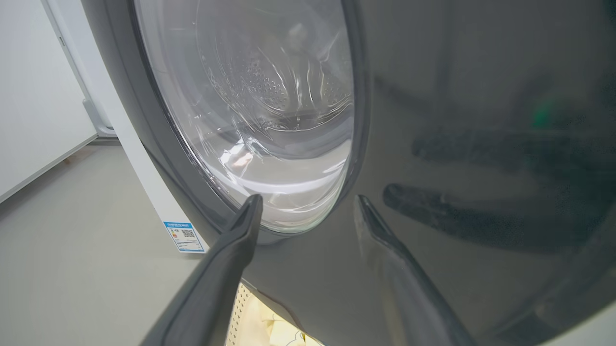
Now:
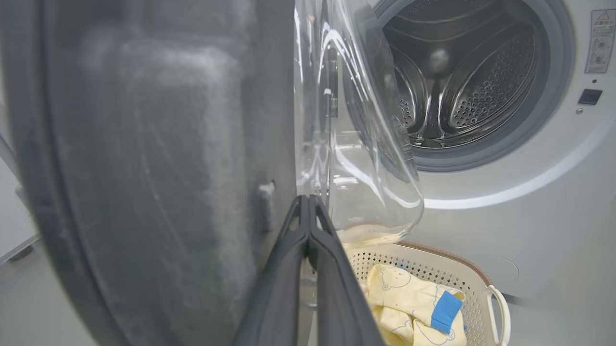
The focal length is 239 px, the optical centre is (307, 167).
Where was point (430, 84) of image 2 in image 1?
[295, 62]
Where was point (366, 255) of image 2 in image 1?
hidden
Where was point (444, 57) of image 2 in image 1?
[303, 32]
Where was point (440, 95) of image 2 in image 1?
[307, 73]
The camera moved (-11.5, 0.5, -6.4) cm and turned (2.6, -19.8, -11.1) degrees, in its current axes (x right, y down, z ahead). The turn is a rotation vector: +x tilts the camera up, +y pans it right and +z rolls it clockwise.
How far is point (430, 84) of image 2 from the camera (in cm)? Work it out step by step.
In image 1: (295, 62)
Lens distortion: small
With the camera's turn undone = (295, 62) rotated by (-2.6, 19.8, 11.1) degrees = (399, 77)
Shift in x = 399 - 430 = -31 px
Pixels from centre = 399 - 307 = 92 px
Depth = (focal length · move right - pixels from centre · move ahead) / shift = (239 · (-11.5) - 92 · (-6.4)) / (-31) = (-2748.5 - (-588.8)) / (-31) = -2159.7 / (-31) = 69.7 cm
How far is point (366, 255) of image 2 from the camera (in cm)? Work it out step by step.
In image 1: hidden, so can't triangulate
Estimated depth ≈ 55.6 cm
